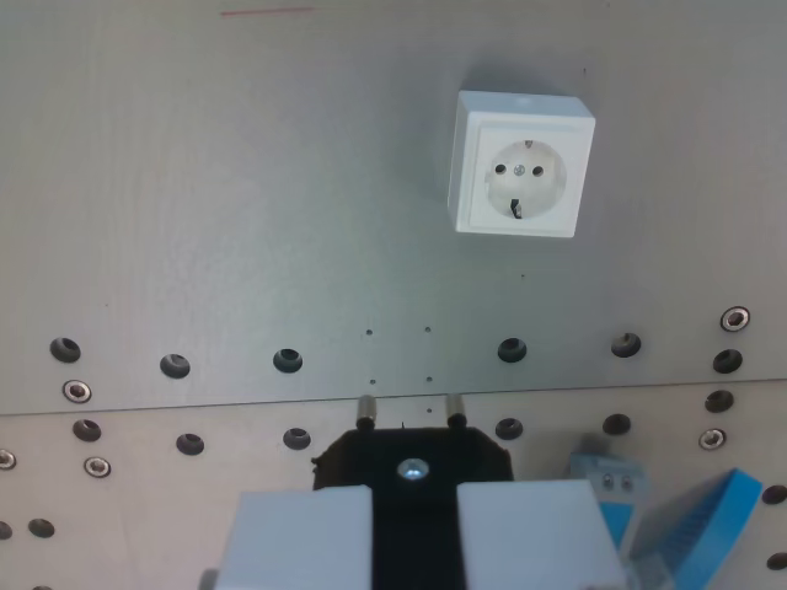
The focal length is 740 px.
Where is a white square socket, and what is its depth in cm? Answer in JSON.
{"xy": [520, 144], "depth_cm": 35.3}
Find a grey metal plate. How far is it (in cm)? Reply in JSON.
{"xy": [225, 183], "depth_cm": 40.7}
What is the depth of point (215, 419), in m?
0.48
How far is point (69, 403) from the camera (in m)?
0.47
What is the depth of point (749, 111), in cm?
39.2
